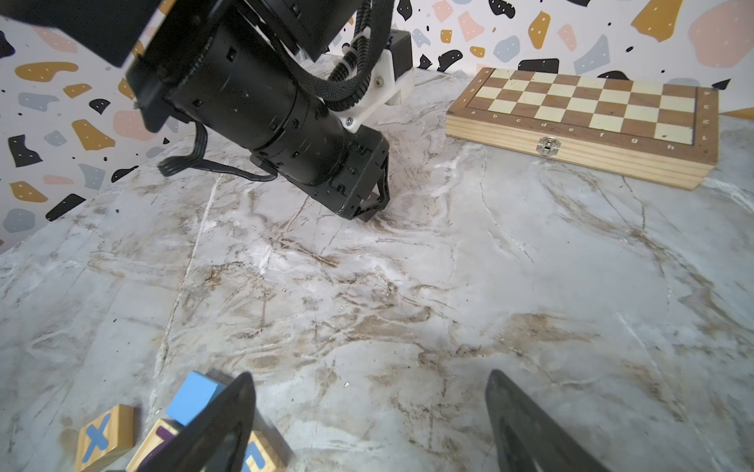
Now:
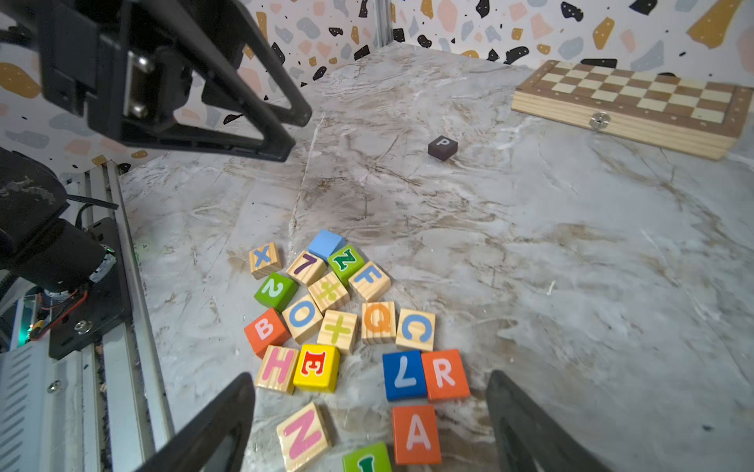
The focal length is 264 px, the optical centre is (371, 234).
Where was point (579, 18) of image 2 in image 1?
[510, 14]
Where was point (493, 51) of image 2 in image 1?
[424, 56]
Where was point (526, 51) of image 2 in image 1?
[459, 55]
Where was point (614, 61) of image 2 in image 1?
[556, 62]
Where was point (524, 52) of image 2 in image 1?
[457, 56]
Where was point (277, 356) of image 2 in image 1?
out of view
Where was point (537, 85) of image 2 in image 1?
[472, 105]
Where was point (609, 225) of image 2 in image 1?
[577, 311]
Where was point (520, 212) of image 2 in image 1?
[463, 299]
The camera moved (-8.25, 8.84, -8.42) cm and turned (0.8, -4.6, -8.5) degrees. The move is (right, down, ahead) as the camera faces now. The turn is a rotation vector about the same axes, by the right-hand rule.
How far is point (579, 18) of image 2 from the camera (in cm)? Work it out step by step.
Same point in image 1: (510, 14)
Lens distortion: small, but non-square pixels can throw off triangulation
Depth ~ 45.3 cm
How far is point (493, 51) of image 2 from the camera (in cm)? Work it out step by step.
Same point in image 1: (424, 56)
Lens distortion: small, but non-square pixels can throw off triangulation
Depth ~ 58.3 cm
